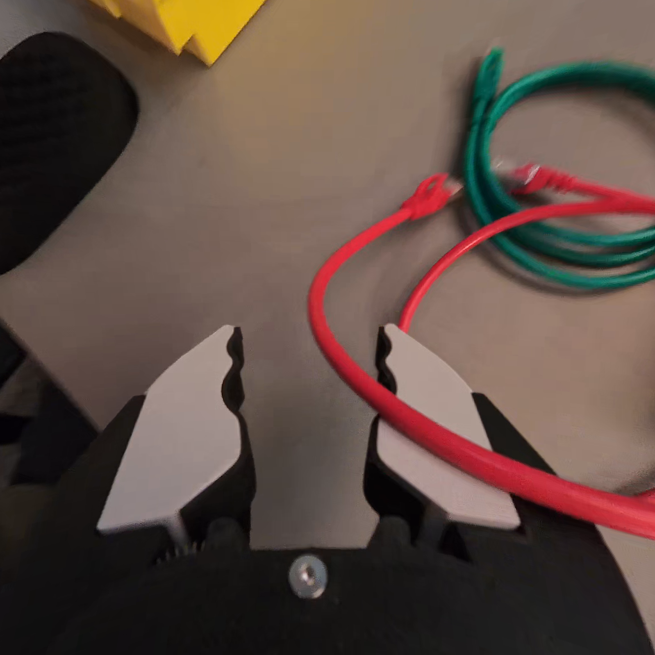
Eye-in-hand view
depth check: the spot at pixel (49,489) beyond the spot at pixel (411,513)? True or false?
True.
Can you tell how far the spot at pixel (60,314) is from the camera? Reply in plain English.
21.6 cm from the camera.
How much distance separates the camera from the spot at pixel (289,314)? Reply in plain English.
Somewhere near 19.4 cm.
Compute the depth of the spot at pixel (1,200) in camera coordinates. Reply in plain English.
It's about 21.6 cm away.
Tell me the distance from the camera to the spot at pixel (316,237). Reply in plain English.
I'd estimate 20.2 cm.
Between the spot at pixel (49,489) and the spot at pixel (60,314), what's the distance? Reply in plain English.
Just about 20.0 cm.
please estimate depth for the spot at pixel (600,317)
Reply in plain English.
Roughly 17.1 cm.
